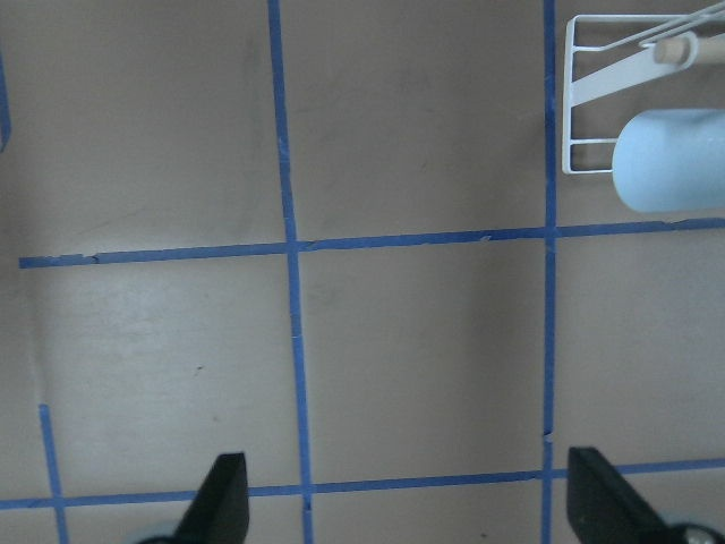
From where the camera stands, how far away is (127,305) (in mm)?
489

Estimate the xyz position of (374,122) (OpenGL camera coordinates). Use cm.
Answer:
(0.8, 13.2, -46.7)

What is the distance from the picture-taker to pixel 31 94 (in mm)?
458

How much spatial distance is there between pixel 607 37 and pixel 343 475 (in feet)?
1.54

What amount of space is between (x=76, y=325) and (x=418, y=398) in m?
0.33

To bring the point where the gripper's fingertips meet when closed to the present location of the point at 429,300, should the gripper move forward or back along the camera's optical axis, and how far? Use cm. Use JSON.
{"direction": "forward", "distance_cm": 33.2}

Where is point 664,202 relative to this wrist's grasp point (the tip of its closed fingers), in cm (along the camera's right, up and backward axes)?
(19.9, 10.7, -21.0)

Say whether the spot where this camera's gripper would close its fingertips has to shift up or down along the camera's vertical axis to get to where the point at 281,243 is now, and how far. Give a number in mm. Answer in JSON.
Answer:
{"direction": "up", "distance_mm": 84}

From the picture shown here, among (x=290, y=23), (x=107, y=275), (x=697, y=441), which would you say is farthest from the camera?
(x=697, y=441)

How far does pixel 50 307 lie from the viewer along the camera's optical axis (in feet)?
1.60

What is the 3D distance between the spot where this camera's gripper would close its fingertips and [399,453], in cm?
37.6

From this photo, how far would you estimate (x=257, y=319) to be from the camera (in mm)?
493

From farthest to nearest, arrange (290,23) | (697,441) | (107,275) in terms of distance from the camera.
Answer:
(697,441), (107,275), (290,23)

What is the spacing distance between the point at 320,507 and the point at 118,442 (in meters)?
0.21

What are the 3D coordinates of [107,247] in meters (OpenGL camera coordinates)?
(-0.235, 0.022, -0.480)

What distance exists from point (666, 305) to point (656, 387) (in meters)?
0.08

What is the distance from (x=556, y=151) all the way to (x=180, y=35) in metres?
0.34

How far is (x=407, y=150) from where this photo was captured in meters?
0.47

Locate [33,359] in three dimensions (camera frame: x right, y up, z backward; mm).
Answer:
(-313, -83, -495)

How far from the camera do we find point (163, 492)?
0.52 meters

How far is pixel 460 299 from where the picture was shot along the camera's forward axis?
1.617ft

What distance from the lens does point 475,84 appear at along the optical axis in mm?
463

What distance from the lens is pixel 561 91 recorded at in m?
0.47

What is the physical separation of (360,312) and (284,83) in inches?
8.48

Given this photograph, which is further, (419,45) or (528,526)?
(528,526)

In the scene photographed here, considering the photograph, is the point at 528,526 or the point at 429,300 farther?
the point at 528,526
